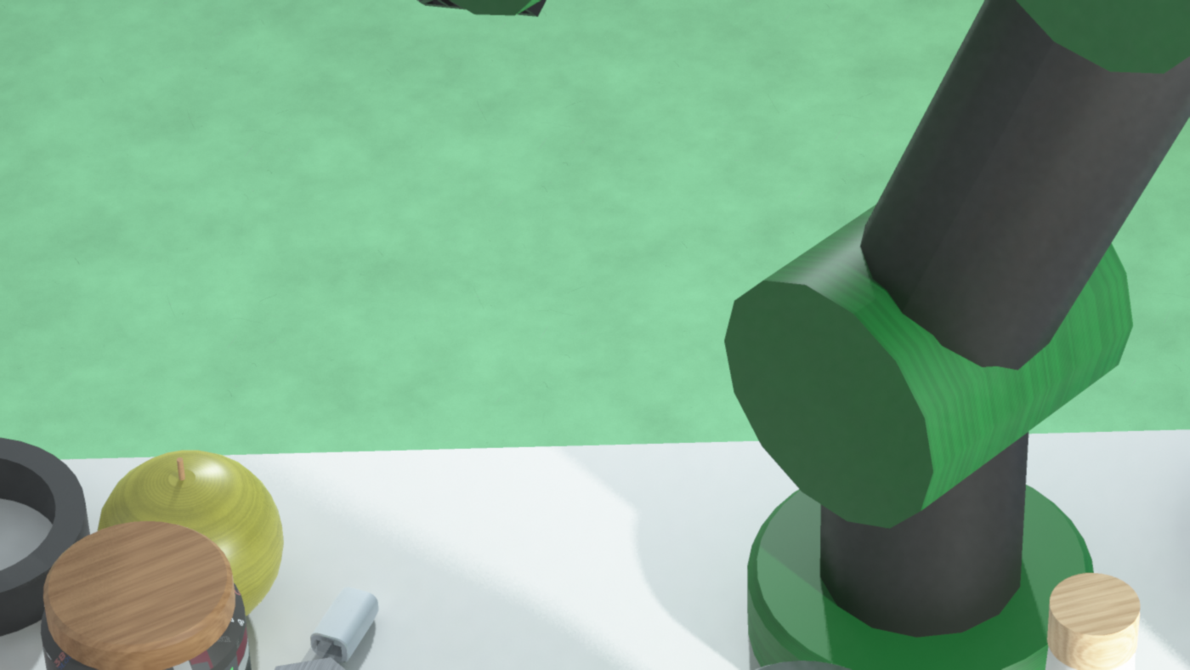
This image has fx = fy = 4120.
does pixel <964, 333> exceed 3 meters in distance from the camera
no

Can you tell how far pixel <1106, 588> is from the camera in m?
1.37 meters

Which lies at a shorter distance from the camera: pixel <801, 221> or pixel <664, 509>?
pixel <664, 509>

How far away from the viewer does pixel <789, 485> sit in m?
1.76 meters

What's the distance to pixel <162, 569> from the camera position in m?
1.55 meters

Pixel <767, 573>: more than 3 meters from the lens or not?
no

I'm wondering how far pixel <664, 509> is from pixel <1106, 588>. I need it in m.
0.40 meters

